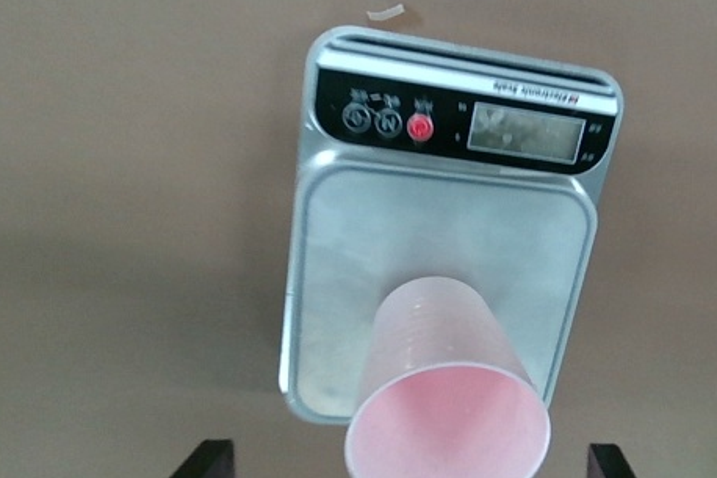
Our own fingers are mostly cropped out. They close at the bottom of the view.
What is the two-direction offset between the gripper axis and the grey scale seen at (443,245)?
right by 0.7 centimetres, up by 4.3 centimetres
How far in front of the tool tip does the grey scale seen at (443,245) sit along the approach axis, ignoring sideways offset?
13.1 centimetres
